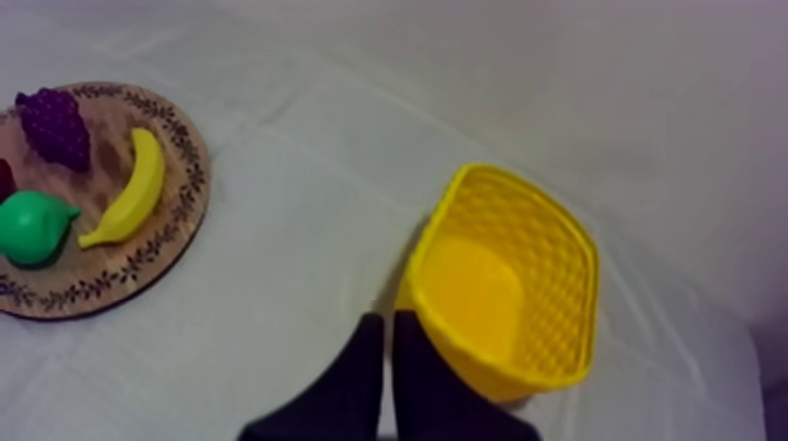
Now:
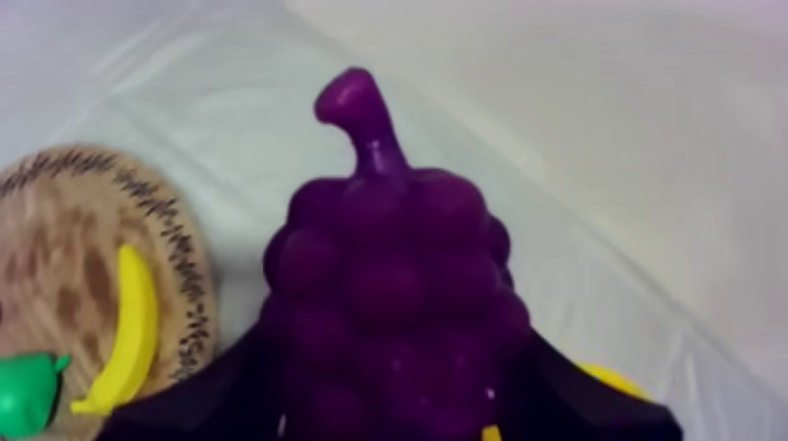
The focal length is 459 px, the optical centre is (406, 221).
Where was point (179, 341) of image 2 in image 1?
[180, 188]
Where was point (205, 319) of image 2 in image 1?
[201, 172]
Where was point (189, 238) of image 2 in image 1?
[184, 127]
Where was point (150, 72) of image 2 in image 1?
[145, 45]
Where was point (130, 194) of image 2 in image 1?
[136, 106]
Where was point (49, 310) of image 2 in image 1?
[63, 182]
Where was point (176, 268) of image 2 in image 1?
[176, 144]
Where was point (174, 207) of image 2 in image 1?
[171, 111]
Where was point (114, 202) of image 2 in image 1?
[123, 112]
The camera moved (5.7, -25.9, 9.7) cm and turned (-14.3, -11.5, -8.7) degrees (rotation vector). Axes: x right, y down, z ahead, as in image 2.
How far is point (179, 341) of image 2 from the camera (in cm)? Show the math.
Same point in image 1: (180, 188)
Lens distortion: too large to triangulate
Depth by eye ≈ 32.3 cm
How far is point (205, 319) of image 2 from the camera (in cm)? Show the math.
Same point in image 1: (201, 172)
Lens distortion: too large to triangulate
Depth by eye ≈ 33.3 cm
